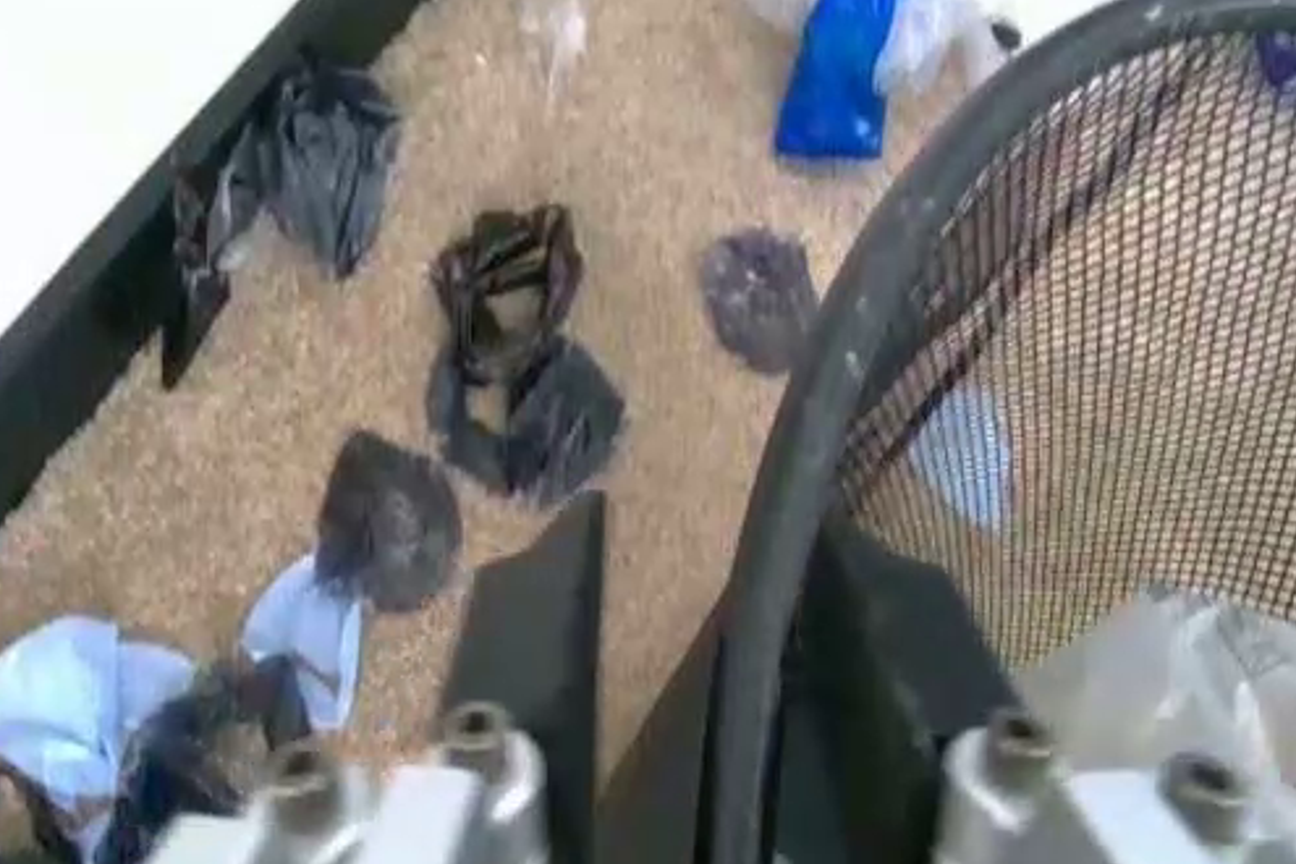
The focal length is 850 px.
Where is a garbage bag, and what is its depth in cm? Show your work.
Position in the image: (388, 524)
Edges: (323, 505), (458, 546)
Span in the image = √((458 - 323)² + (546 - 505)²) = 141 px
Actual span ≈ 5.7 cm
Depth = focal length × actual span / span in the image = 850 × 5.7 / 141 = 34.4 cm
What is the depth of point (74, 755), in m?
0.29
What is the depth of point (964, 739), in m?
0.09
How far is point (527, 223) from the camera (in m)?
0.39
